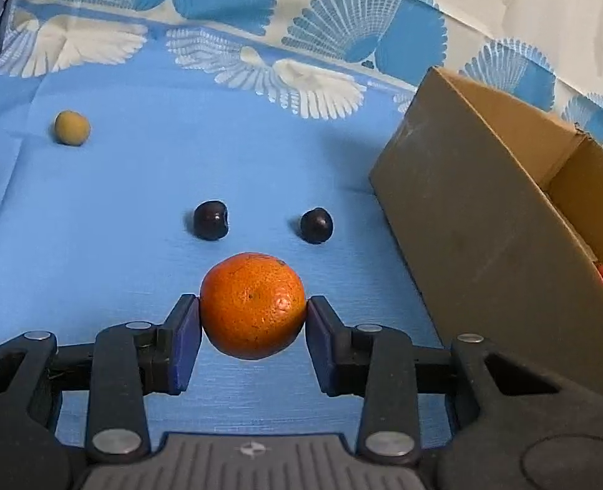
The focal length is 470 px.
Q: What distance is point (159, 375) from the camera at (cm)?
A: Estimated at 9.8 centimetres.
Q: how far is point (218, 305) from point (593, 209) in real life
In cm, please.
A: It comes to 53.8 centimetres.
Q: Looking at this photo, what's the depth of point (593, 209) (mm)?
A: Roughly 503 millimetres.
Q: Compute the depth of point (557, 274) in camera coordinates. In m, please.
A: It's 0.263 metres away.
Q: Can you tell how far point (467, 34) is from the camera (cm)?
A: Roughly 66.5 centimetres from the viewpoint.
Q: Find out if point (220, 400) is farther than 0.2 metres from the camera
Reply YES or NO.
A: YES
